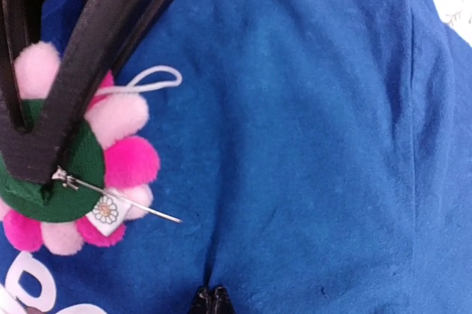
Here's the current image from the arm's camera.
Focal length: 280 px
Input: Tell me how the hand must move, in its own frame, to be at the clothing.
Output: 1.4 inches right, then 2.0 inches up, then 1.1 inches forward
